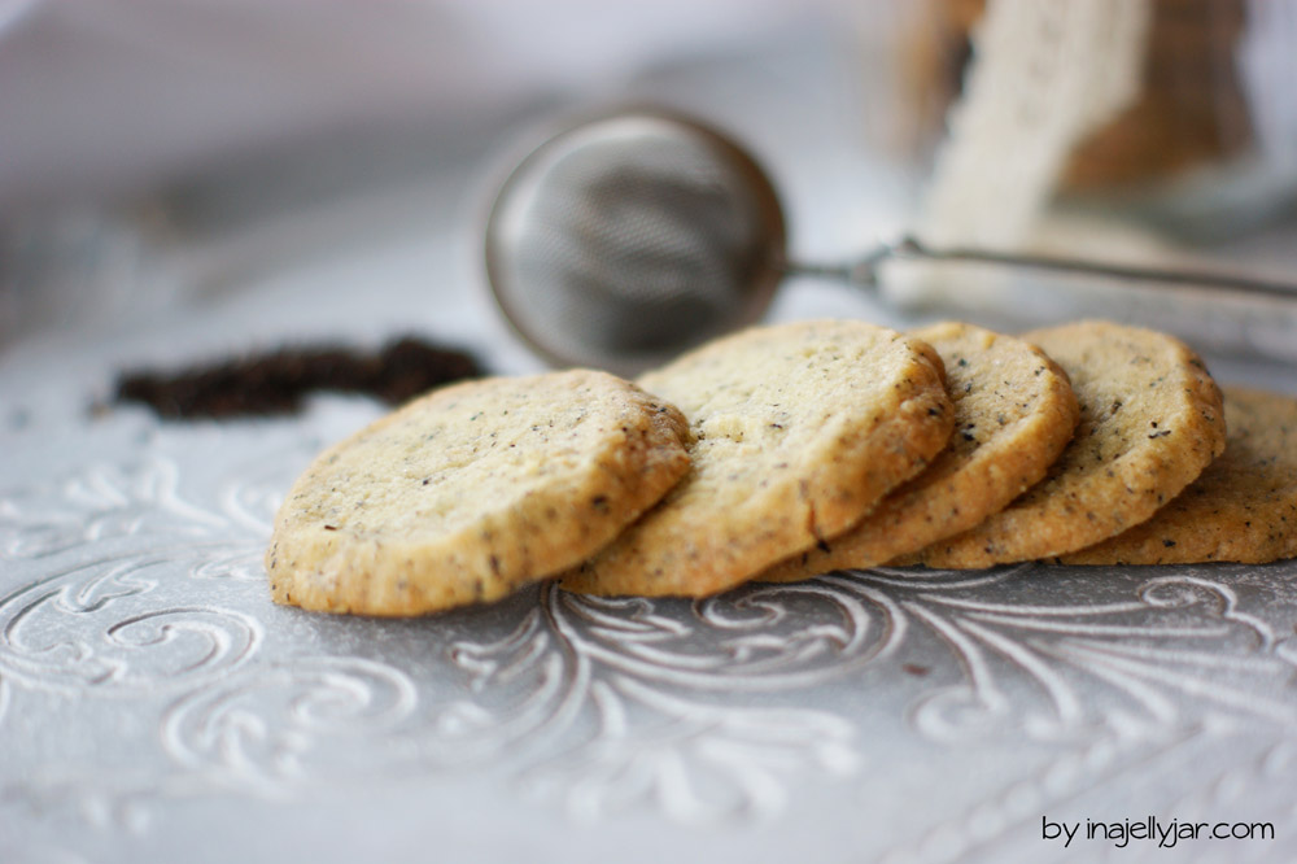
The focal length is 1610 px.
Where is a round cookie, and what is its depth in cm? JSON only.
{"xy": [472, 494], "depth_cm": 19.3}
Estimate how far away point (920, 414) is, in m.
0.190
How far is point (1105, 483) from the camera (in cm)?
19.1
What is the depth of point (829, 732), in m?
0.171
